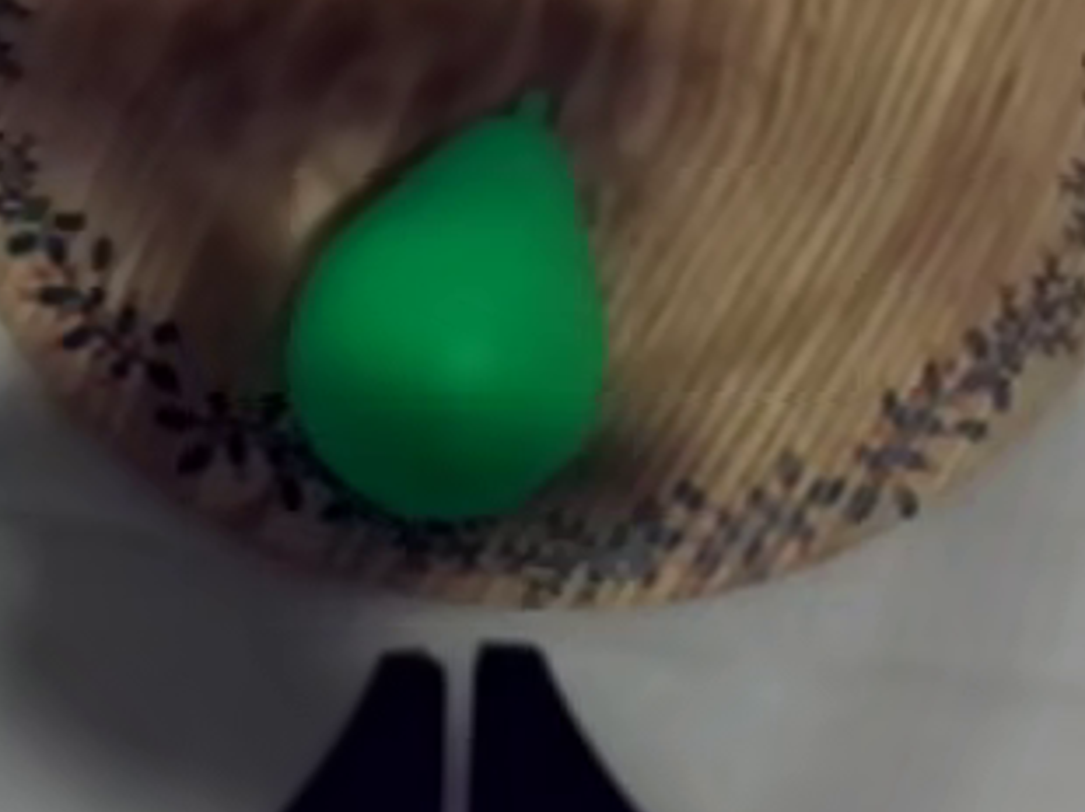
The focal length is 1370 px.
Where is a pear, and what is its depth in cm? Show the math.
Position in the image: (449, 341)
Edge pixels: (381, 191), (540, 487)
Apparent size = sqrt((540 - 381)^2 + (487 - 191)^2) = 336 px
Physical size: about 6.3 cm
Depth = focal length * physical size / apparent size = 1370 * 6.3 / 336 = 25.7 cm
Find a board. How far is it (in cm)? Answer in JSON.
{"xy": [838, 15], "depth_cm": 28.6}
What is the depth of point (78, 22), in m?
0.283
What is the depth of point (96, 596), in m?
0.304
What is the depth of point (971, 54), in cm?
28.7
